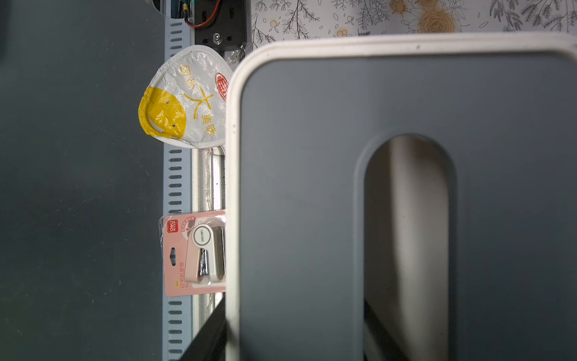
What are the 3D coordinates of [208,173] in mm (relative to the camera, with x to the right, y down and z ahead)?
(-107, -8, 306)

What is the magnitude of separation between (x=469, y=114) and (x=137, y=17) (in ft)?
1.436

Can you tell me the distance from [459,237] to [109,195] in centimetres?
38.8

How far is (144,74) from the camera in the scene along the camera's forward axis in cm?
32.6

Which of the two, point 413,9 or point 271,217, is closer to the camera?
point 271,217

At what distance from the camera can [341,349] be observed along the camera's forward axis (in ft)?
0.255

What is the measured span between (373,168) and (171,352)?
0.349 m

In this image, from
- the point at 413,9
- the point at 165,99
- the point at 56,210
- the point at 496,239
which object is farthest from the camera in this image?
the point at 56,210

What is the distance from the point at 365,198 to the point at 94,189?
383 millimetres

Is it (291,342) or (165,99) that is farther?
(165,99)

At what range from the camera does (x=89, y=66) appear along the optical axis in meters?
0.335

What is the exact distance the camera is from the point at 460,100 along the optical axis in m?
0.073

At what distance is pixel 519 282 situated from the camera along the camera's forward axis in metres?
0.075

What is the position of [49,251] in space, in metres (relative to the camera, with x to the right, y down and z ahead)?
(-0.332, 0.092, 0.316)

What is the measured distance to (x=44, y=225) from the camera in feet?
1.050

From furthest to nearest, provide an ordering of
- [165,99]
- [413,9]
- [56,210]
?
[56,210] → [413,9] → [165,99]

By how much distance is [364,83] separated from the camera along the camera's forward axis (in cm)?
7.5

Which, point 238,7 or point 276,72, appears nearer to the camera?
point 276,72

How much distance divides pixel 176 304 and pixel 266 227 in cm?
29.1

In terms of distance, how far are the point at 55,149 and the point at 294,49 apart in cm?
42.3

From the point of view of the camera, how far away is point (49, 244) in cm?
31.7

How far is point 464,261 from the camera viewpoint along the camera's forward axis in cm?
7.6

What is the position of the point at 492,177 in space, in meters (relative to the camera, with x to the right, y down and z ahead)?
(0.067, -0.001, 0.074)
